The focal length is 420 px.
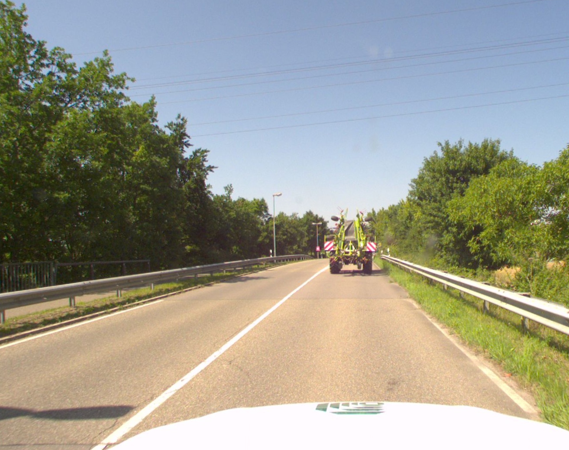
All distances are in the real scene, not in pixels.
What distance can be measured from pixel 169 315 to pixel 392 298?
600 cm

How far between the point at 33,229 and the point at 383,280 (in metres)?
13.7

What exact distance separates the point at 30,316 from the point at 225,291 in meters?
6.31

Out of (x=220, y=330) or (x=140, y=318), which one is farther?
(x=140, y=318)

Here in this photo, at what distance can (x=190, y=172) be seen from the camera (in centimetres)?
3341

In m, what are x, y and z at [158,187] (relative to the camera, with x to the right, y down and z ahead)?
(-6.93, -2.03, 25.32)

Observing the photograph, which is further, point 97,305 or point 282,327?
point 97,305

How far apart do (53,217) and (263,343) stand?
507 inches

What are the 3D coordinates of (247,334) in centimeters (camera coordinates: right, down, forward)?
(-60, 189, 744)

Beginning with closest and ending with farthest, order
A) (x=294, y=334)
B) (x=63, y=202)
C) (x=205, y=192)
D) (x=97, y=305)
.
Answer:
(x=294, y=334), (x=97, y=305), (x=63, y=202), (x=205, y=192)

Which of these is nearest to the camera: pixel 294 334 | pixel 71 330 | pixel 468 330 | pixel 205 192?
pixel 468 330

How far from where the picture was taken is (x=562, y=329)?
4.28 m

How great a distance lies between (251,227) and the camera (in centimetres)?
4529

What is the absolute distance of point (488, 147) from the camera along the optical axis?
65.8 ft

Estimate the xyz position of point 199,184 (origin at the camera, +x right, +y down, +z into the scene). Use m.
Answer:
(-6.03, -2.95, 32.64)

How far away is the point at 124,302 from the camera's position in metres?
11.6

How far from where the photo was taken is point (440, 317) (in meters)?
7.99

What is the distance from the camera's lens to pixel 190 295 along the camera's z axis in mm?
14042

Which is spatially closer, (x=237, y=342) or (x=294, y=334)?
(x=237, y=342)

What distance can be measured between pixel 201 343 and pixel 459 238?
44.9 ft

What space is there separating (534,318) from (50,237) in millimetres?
17016

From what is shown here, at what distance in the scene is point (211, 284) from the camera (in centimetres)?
1758

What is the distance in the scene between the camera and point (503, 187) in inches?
463
